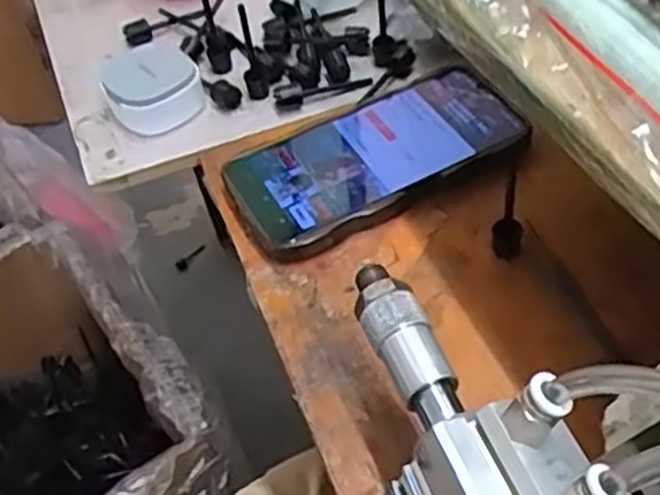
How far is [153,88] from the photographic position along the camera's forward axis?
0.467 meters

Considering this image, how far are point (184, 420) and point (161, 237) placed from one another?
2.612ft

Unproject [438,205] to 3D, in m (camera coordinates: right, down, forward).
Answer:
(0.059, -0.023, 0.414)

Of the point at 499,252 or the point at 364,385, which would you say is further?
the point at 499,252

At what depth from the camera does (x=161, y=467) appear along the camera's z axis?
624 mm

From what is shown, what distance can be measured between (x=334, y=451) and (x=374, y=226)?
12.4 centimetres

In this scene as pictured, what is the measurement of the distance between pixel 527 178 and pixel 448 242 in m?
0.058

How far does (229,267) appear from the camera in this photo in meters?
1.327

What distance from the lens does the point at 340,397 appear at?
1.153 feet

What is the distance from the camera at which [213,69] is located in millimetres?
506

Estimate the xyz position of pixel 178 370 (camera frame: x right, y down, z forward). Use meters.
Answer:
(-0.129, 0.106, 0.677)

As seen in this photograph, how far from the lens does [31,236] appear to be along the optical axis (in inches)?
31.20

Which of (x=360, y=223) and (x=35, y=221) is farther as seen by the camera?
(x=35, y=221)

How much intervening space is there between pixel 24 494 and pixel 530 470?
672 mm

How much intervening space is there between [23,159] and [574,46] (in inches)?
36.40

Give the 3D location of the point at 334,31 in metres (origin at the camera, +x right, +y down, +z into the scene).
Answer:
(0.003, -0.143, 0.518)

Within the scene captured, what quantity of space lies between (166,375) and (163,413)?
0.032 m

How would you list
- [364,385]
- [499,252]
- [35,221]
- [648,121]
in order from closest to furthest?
1. [648,121]
2. [364,385]
3. [499,252]
4. [35,221]

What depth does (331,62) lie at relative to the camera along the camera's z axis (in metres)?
0.491

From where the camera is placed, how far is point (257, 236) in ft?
1.363

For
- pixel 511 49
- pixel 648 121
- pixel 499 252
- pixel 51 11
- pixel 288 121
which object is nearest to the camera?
pixel 648 121

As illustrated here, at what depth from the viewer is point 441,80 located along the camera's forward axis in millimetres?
468

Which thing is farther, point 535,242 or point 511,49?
point 535,242
